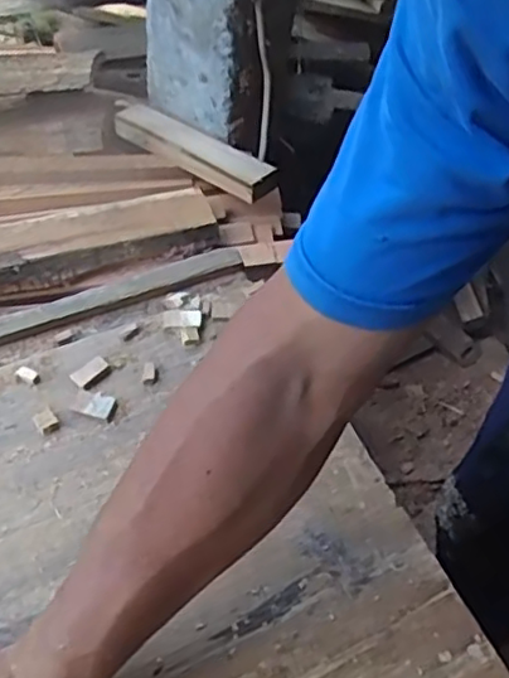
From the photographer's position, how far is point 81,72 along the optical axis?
103.2cm

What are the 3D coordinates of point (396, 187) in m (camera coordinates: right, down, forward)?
(0.057, -0.061, 0.290)

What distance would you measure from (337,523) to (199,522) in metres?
0.191

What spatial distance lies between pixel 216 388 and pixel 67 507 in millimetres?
223

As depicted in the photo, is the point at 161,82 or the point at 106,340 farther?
the point at 161,82

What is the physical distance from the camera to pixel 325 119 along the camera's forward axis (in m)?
1.230

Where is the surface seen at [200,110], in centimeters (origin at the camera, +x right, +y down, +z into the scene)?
(-7.6, -32.7, 103.1)

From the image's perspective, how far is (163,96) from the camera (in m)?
1.069

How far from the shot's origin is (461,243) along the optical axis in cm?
29.6

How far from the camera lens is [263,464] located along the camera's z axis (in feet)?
1.200

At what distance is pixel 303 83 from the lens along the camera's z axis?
1.196m

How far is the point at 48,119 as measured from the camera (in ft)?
3.441

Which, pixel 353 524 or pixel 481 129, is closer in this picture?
pixel 481 129

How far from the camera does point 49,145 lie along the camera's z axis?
1058 mm

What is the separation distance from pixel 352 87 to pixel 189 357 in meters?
0.813

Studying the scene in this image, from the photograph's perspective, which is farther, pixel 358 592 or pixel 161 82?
pixel 161 82

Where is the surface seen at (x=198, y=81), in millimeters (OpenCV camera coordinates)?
(-77, -354, 990)

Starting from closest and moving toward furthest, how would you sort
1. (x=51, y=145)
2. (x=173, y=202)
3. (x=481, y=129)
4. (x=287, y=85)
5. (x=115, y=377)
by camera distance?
1. (x=481, y=129)
2. (x=115, y=377)
3. (x=173, y=202)
4. (x=51, y=145)
5. (x=287, y=85)

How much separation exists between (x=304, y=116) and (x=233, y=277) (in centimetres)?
61.6

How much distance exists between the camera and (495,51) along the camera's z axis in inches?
9.80

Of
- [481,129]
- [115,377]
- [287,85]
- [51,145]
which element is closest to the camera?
[481,129]

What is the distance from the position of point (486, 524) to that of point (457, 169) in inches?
25.00

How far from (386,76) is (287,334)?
0.122m
